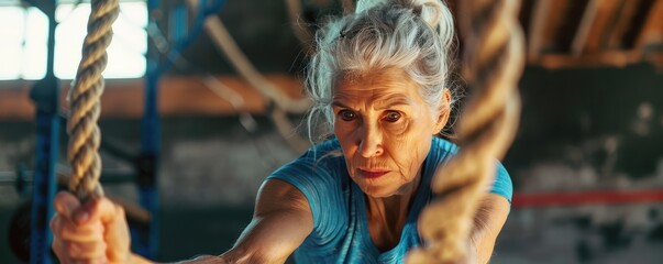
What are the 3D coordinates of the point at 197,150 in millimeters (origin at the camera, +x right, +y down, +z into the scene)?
(-793, 107, 5164)

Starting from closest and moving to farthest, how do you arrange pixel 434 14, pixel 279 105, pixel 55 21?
pixel 434 14 → pixel 55 21 → pixel 279 105

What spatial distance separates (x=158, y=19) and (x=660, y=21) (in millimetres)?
2963

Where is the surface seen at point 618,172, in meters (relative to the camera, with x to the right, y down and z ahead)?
(1.65, 0.23, 5.04)

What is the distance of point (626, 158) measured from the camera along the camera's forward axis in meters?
5.04

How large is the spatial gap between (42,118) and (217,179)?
3284 millimetres

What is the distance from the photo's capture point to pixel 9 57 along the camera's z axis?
5094 mm

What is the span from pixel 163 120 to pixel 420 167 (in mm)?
3981

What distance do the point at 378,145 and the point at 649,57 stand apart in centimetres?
431

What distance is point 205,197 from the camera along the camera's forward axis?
512 cm

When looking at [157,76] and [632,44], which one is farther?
[632,44]

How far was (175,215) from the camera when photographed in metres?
5.13

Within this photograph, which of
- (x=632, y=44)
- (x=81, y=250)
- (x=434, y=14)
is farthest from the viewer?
(x=632, y=44)

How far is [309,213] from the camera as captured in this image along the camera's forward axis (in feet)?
4.12

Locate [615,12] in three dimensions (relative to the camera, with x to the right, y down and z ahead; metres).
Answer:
(1.43, -0.60, 4.42)

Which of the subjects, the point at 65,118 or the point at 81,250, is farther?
the point at 65,118

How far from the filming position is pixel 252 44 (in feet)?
17.3

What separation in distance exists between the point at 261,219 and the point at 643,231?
13.9 feet

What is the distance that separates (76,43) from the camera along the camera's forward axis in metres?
4.99

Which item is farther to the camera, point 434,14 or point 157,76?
point 157,76

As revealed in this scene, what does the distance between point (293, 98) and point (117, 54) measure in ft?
3.71

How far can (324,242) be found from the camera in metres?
1.34

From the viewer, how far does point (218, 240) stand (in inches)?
202
